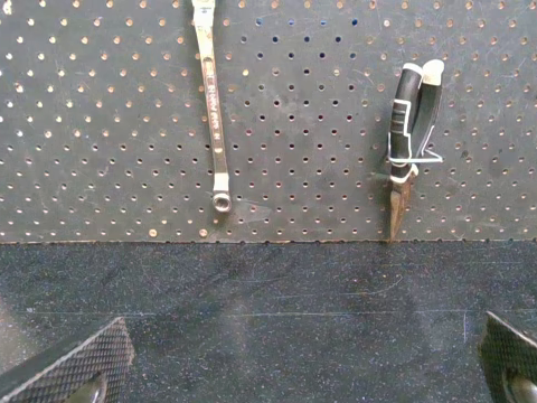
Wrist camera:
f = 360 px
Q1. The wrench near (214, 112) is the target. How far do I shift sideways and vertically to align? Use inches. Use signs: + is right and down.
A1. -3.4, -0.2

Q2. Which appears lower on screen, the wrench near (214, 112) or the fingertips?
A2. the fingertips

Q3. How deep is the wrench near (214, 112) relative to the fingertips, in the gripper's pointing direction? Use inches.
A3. 9.4

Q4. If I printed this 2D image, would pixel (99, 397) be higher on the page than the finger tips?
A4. no

